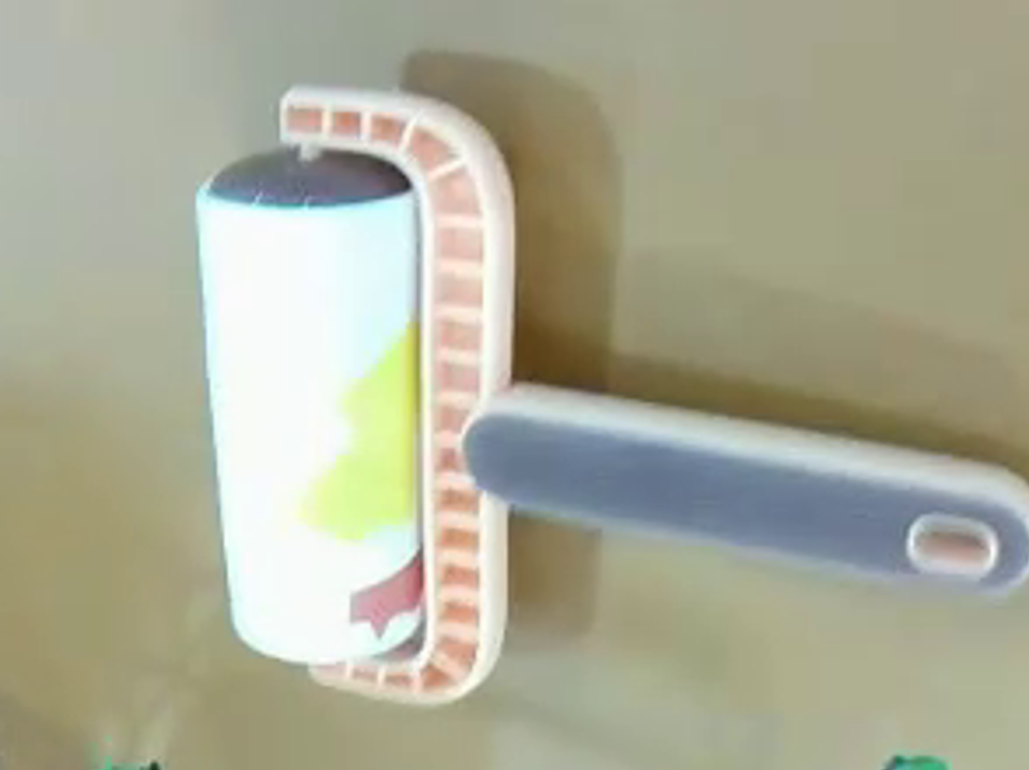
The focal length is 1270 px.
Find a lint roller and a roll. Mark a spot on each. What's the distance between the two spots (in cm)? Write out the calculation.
Lint roller: at (376, 432), depth ≈ 26.3 cm
Roll: at (306, 232), depth ≈ 24.0 cm
Offset in the image plane ≈ 4.0 cm
Depth offset = 26.3 − 24.0 = 2.3 cm
Distance = √(offset in the image plane² + depth offset²) = √(4.0² + 2.3²) = 4.6 cm
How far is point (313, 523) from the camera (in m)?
0.268
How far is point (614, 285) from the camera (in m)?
0.261
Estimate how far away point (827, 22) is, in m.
0.221
